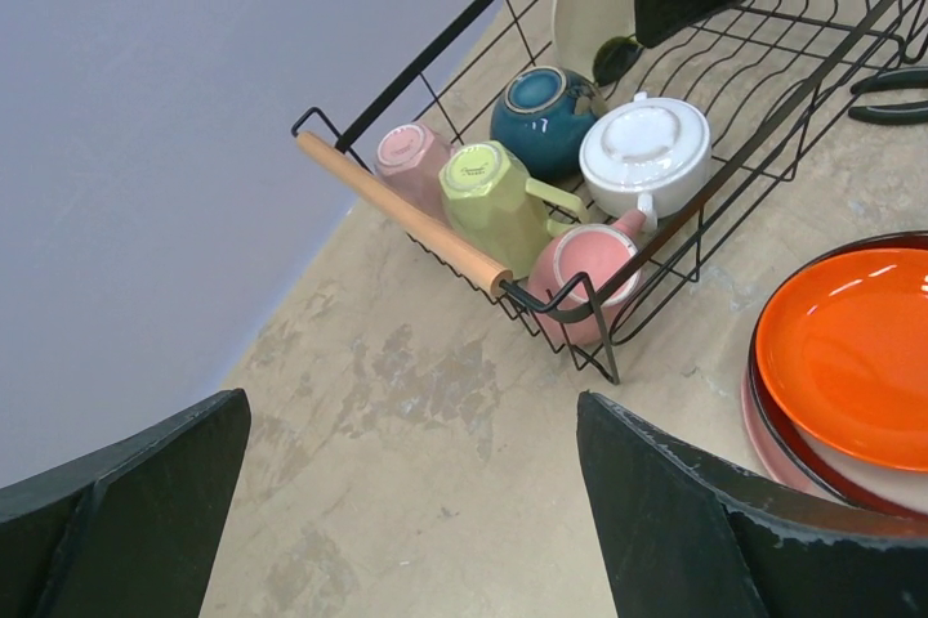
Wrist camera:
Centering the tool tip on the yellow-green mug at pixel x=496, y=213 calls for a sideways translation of 0.05 meters to the right.
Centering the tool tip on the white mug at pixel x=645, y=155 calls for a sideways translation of 0.18 meters to the right.
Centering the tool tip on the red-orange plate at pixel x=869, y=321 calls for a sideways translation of 0.29 meters to the right.
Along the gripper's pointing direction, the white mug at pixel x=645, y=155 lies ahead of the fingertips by 0.32 meters.
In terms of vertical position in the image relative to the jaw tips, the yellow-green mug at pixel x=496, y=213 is further up.
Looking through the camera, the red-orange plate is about 0.36 meters away.
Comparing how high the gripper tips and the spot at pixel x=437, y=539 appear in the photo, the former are higher.
